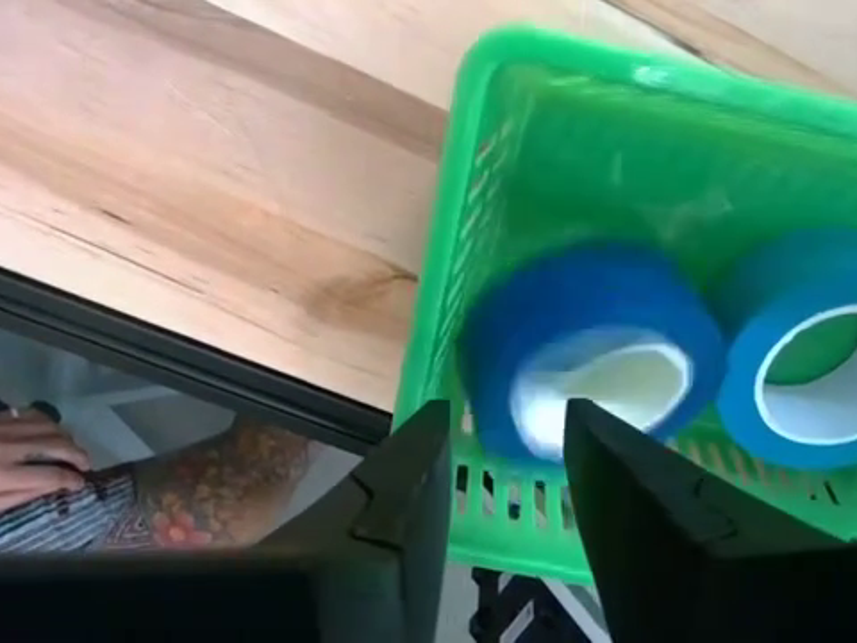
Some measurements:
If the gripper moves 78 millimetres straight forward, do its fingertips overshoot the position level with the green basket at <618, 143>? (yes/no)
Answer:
yes
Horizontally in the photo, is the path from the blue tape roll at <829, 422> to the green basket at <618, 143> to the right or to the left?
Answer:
left
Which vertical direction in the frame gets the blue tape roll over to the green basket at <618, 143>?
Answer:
up
